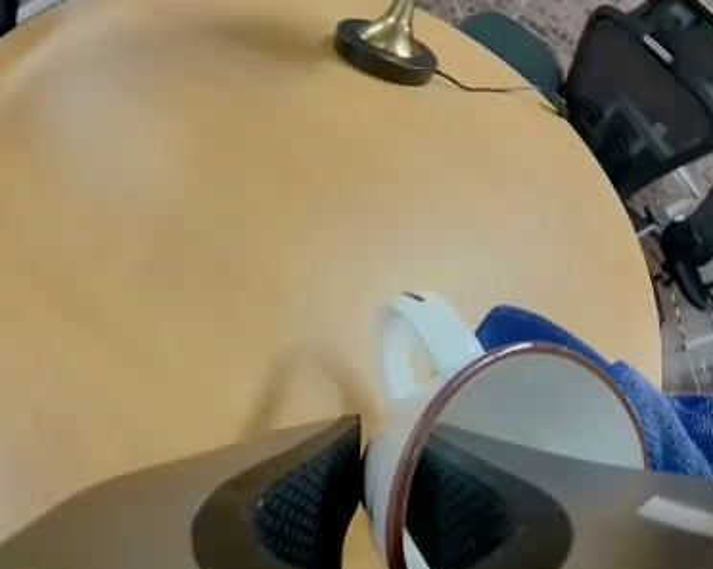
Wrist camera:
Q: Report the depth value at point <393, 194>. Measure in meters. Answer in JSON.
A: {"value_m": 0.212}
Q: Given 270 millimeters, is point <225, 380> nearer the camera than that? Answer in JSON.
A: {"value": true}
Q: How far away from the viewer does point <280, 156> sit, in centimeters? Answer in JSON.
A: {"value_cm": 19.8}
